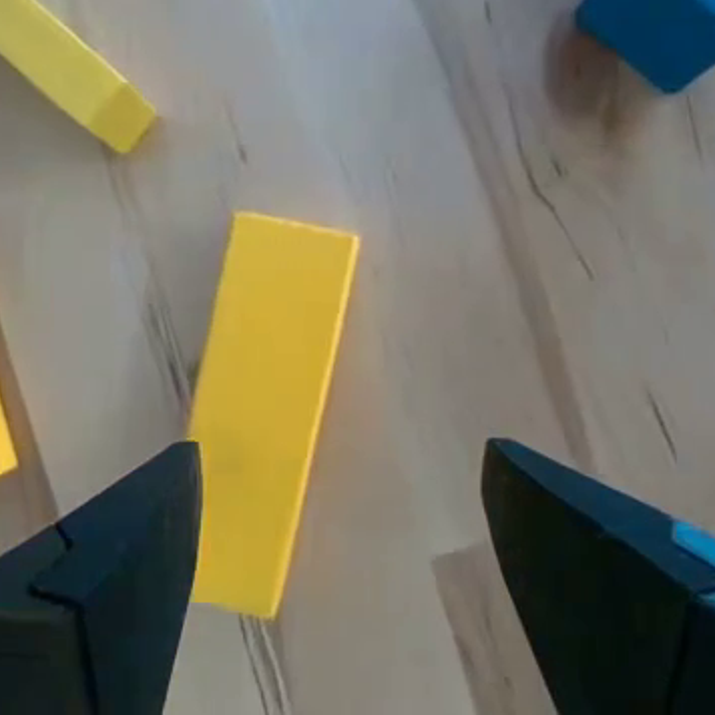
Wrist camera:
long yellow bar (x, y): [270, 406]
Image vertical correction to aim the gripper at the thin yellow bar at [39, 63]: Up
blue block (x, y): [675, 27]
